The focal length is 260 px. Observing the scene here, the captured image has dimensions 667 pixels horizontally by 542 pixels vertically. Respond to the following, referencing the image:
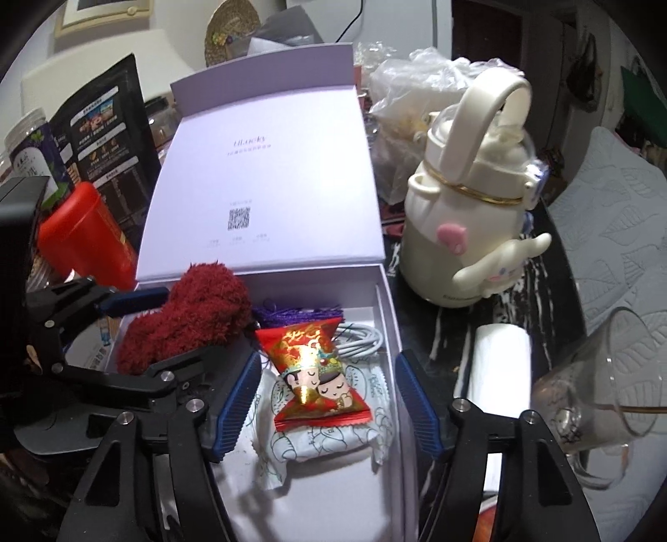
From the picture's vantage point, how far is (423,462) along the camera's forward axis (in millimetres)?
143

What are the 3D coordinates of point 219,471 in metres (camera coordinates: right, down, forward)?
(-0.082, 0.141, 0.143)

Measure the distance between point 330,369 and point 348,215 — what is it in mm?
116

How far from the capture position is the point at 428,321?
214 mm

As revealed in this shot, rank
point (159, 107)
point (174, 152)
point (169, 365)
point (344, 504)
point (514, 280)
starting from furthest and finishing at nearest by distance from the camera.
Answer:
1. point (159, 107)
2. point (174, 152)
3. point (514, 280)
4. point (344, 504)
5. point (169, 365)

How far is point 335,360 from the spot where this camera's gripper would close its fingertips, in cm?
1.0

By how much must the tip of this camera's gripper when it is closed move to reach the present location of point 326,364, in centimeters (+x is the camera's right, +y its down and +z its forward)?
(-0.2, 0.6, 0.3)

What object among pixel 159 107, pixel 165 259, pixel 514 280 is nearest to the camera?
pixel 514 280

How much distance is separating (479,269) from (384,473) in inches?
5.92

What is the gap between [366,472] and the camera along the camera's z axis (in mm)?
141

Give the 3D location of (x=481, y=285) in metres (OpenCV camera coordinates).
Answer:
(0.104, 0.001, 0.152)

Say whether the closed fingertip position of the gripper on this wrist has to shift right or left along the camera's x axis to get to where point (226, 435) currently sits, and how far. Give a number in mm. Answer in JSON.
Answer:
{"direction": "left", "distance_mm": 34}

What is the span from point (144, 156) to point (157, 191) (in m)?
0.07

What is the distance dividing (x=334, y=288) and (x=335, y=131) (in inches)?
5.84

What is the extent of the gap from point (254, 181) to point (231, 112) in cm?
12.2

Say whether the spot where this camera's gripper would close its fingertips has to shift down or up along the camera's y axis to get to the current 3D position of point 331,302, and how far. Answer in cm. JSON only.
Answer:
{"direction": "up", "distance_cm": 2.1}

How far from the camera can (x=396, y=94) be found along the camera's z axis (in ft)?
0.64

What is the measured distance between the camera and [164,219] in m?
0.20

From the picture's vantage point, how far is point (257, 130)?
0.723 ft

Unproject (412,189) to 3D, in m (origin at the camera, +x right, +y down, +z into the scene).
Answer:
(0.055, -0.062, 0.153)

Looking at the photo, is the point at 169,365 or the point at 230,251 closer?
the point at 169,365

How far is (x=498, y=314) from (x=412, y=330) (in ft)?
0.31

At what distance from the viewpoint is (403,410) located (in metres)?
0.13

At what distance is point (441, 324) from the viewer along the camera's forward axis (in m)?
0.21

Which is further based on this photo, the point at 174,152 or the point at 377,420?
the point at 174,152

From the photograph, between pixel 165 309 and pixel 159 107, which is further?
pixel 159 107

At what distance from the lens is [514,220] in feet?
0.43
